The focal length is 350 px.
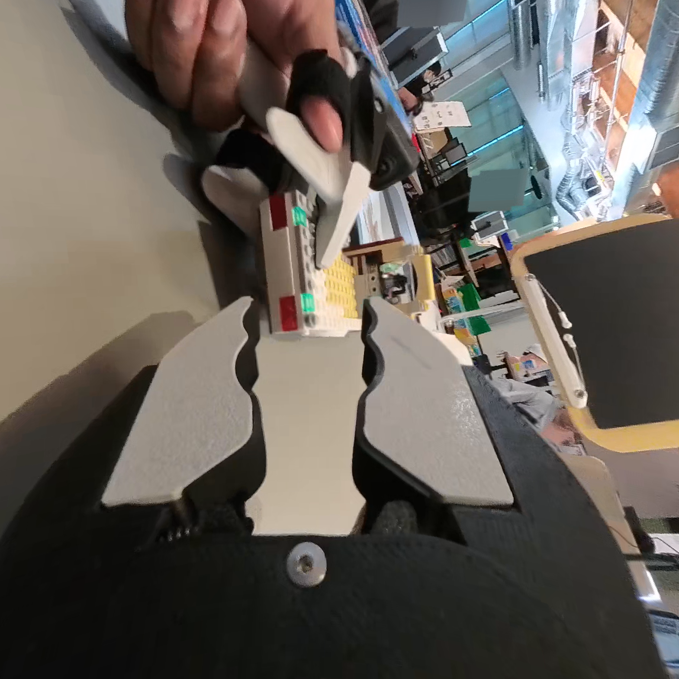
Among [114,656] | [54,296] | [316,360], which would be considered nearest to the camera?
[114,656]

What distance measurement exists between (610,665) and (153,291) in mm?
161

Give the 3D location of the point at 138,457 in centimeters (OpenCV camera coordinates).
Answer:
(-4.0, 2.3, 6.7)

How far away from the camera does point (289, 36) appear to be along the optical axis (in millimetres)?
159

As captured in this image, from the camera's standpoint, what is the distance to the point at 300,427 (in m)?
0.206

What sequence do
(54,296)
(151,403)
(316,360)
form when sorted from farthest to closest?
1. (316,360)
2. (54,296)
3. (151,403)

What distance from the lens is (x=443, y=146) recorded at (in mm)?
4974

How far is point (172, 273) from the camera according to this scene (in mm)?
155

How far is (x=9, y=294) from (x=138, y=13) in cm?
13.1

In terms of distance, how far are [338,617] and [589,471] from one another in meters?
1.913

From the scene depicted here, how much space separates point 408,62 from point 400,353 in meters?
2.361

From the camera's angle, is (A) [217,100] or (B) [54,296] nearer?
(B) [54,296]

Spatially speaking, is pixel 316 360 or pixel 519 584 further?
pixel 316 360

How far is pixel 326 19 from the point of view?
0.507 ft

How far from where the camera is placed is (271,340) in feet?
0.677

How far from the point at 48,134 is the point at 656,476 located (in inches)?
263.29

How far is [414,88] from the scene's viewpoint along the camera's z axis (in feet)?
10.564

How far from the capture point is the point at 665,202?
4.731m

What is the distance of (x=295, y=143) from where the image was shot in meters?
0.151

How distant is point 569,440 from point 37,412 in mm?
2590

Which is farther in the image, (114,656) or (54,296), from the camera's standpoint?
(54,296)

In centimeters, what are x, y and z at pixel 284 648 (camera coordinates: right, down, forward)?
(-0.7, 3.7, 4.4)

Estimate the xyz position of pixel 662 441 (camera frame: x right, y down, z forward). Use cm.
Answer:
(40.0, 12.5, 47.9)
